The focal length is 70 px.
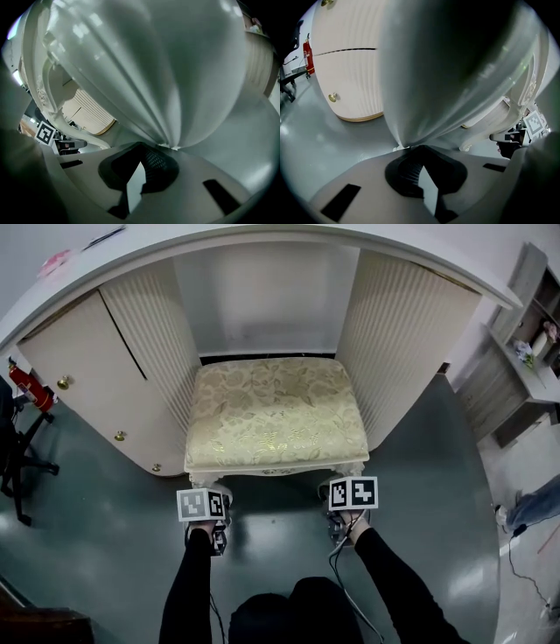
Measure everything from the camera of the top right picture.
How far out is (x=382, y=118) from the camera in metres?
0.295

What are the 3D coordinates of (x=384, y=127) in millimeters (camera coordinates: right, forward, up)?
(-153, 275, -66)

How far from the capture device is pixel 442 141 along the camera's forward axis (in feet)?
1.085

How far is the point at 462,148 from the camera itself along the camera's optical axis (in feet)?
1.048

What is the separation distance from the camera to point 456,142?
1.142ft

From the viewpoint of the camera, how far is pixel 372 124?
0.262 metres

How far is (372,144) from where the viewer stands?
215 mm

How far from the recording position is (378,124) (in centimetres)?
27.3

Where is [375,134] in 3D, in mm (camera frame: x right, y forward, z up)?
(-180, 243, -91)

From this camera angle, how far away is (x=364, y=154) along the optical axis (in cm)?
18.1

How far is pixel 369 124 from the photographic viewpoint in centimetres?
25.6

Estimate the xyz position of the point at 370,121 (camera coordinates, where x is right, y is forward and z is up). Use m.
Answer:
(-0.221, 0.268, -0.042)
